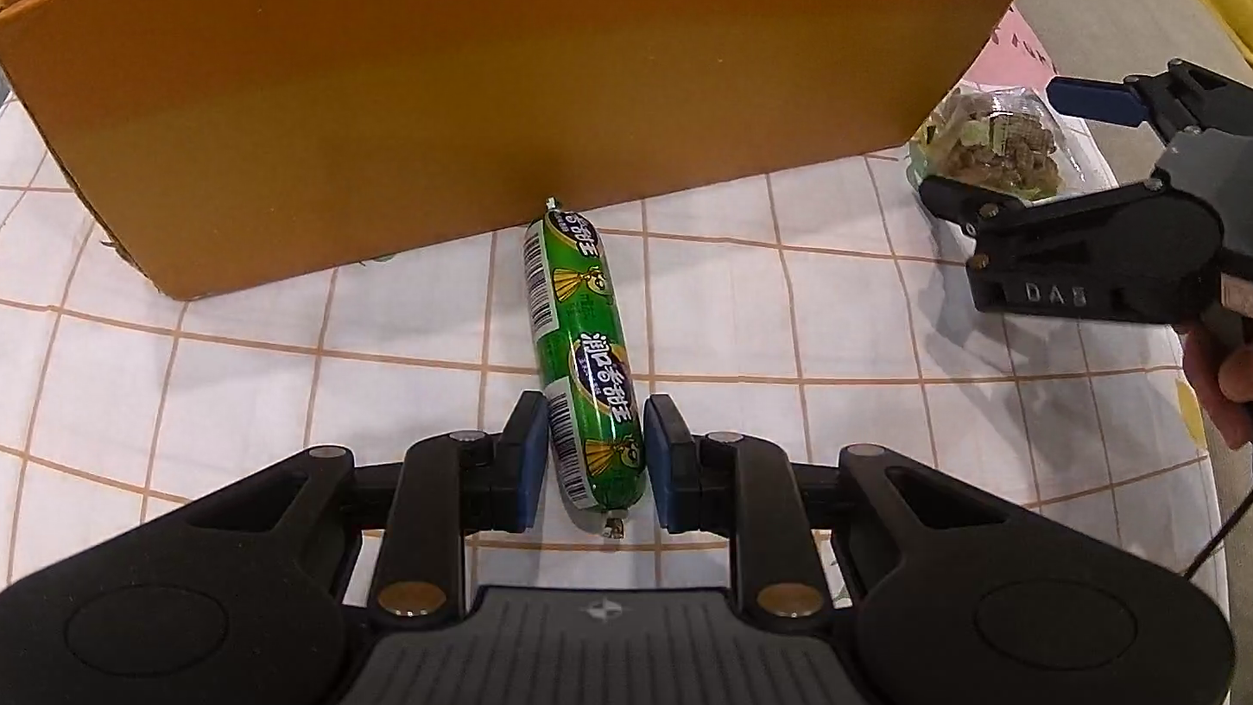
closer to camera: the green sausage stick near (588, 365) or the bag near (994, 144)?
green sausage stick
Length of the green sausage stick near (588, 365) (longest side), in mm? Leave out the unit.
92
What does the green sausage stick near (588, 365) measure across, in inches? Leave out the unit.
0.9
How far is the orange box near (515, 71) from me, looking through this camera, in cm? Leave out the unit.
14.5
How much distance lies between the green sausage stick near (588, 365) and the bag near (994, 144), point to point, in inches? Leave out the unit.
8.1
